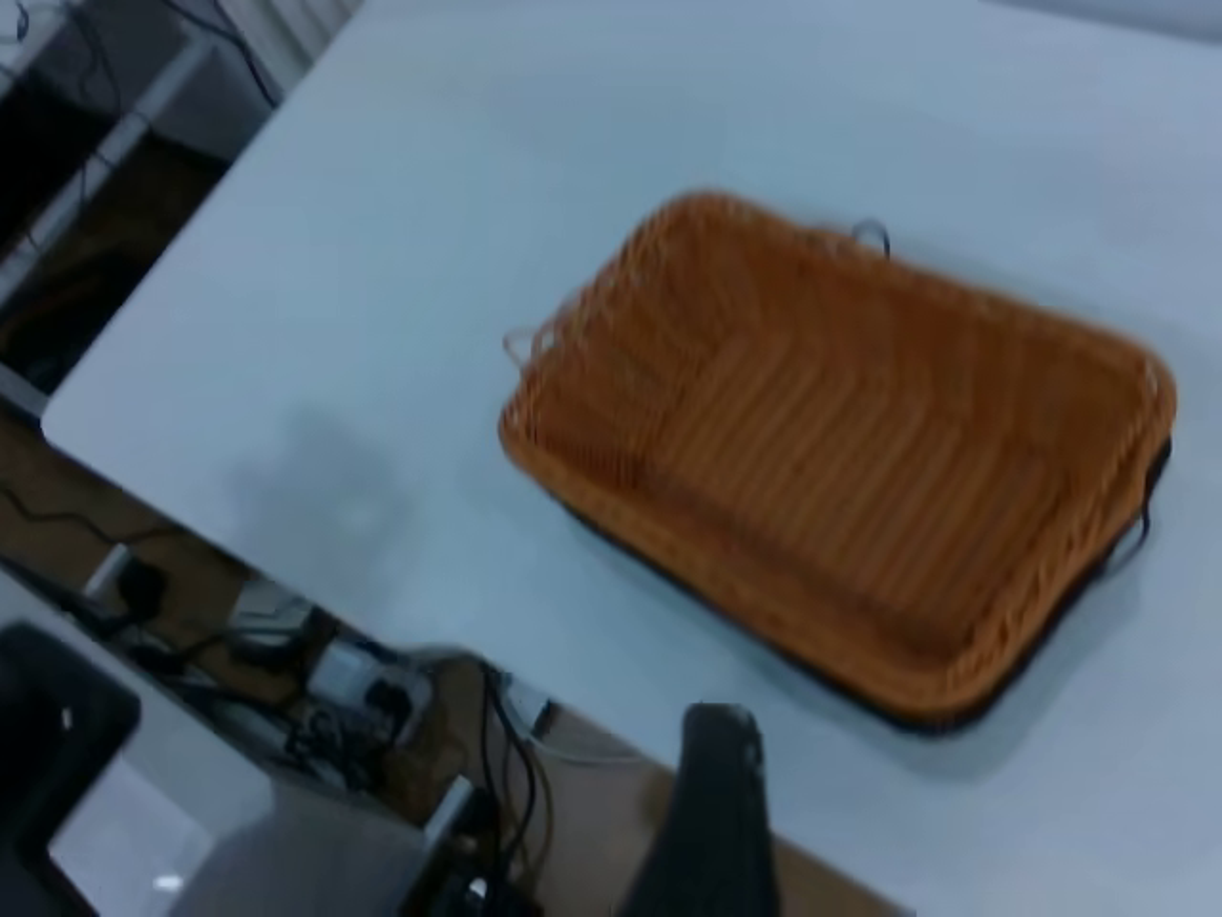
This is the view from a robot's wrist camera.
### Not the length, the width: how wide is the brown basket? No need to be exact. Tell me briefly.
197 mm or so.

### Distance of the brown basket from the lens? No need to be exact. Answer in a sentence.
The depth is 651 mm.

